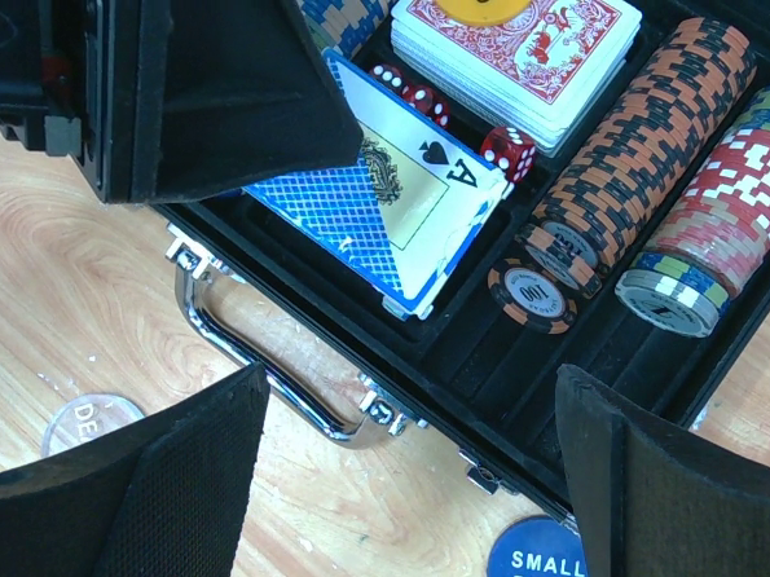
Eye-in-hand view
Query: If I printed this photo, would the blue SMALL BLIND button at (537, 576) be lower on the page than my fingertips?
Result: Yes.
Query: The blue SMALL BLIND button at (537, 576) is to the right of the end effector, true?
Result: Yes.
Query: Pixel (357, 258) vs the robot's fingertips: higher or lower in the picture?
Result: Higher.
